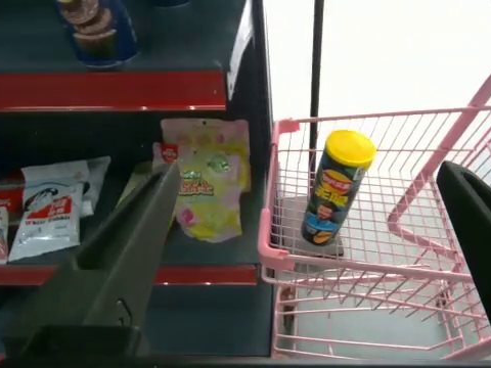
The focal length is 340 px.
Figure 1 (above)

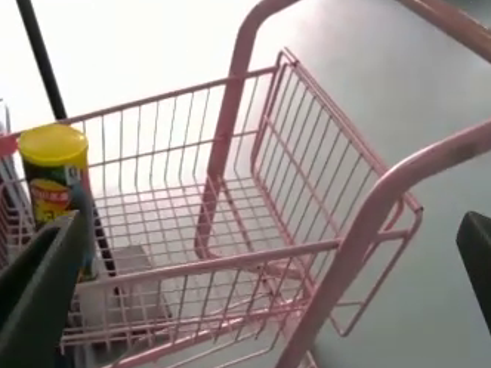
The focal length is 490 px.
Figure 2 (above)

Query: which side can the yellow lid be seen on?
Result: left
